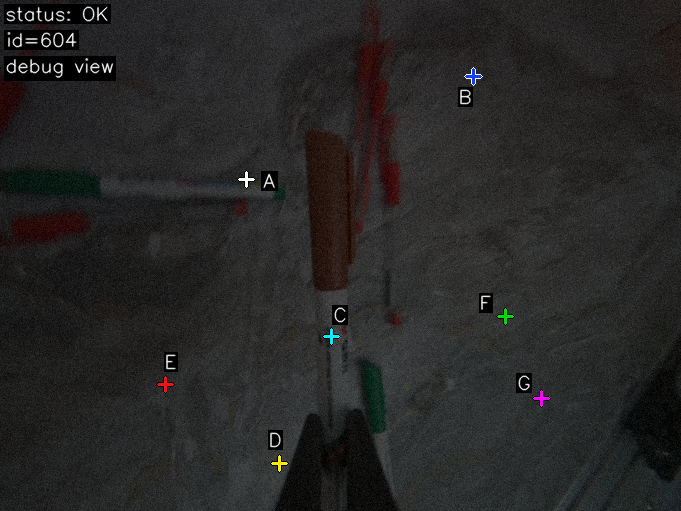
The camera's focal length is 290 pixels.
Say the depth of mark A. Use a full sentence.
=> From where the picture was taken, mark A is about 189 millimetres away.
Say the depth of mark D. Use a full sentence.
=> Mark D is at a depth of 175 millimetres.
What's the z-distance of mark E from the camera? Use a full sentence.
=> Mark E has a depth from the camera of 159 millimetres.
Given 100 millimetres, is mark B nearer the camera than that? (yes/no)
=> No
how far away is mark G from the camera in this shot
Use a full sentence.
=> The range from the camera to mark G is 253 millimetres.
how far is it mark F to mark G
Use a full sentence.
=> Measured point to point, mark F and mark G are 76 millimetres apart.
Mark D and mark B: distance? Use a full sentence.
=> The direct distance between mark D and mark B works out to 332 millimetres.
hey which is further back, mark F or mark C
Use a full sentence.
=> Out of mark F and mark C, the one further from the camera is mark F.
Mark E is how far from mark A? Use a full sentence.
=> The vector from mark A to mark E has a length of 125 millimetres.
